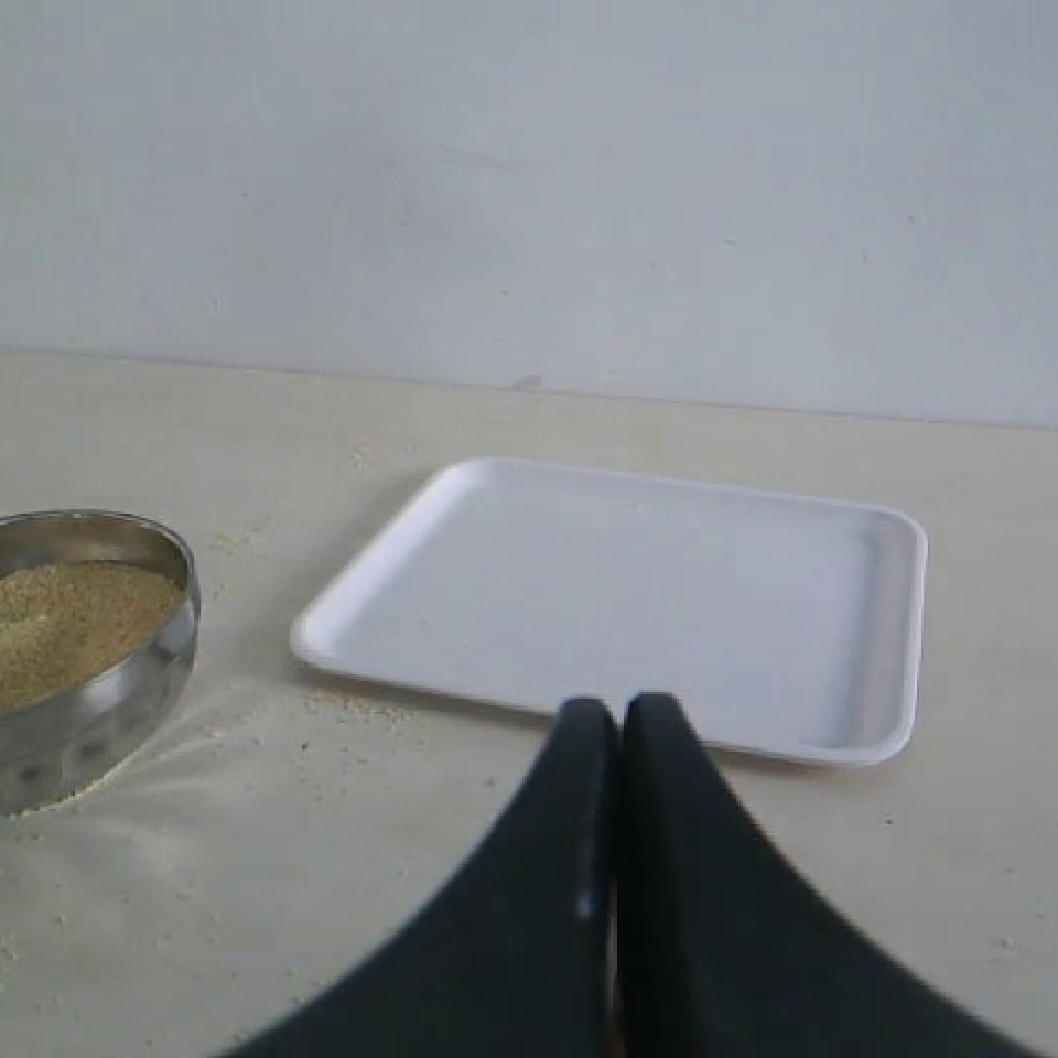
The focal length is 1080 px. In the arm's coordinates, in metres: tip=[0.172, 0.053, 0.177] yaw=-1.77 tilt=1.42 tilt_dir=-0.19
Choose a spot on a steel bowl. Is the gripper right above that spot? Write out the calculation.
Steel bowl: pixel (36, 754)
Where the gripper would land: below the image
Offset right in the image ≈ -0.195 m
Offset up in the image ≈ 0.179 m
Image right, in the arm's axes = (cos(yaw), sin(yaw)) = (cos(-1.77), sin(-1.77)) = (-0.198, -0.980)
Image up, in the arm's axes = (-sin(yaw), cos(yaw)) = (0.980, -0.198)
Move = offset right × image right + offset up × image up = -0.195 × (-0.198, -0.980) + 0.179 × (0.980, -0.198) = (0.214, 0.156) m
New position = tip + move = (0.172, 0.053) + (0.214, 0.156) = (0.386, 0.209) m
Length of the move = √(0.214² + 0.156²) = 0.265 m
Lined up (within 0.02 m)? 0.265 ≥ 0.02, so no
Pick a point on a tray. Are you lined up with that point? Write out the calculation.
Tray: pixel (525, 585)
Where the gripper would land: below the image
Offset right in the image ≈ -0.053 m
Offset up in the image ≈ 0.341 m
Image right, in the arm's axes = (cos(yaw), sin(yaw)) = (cos(-1.77), sin(-1.77)) = (-0.198, -0.980)
Image up, in the arm's axes = (-sin(yaw), cos(yaw)) = (0.980, -0.198)
Move = offset right × image right + offset up × image up = -0.053 × (-0.198, -0.980) + 0.341 × (0.980, -0.198) = (0.345, -0.016) m
New position = tip + move = (0.172, 0.053) + (0.345, -0.016) = (0.517, 0.037) m
Length of the move = √(0.345² + (-0.016)²) = 0.345 m
Lined up (within 0.02 m)? 0.345 ≥ 0.02, so no
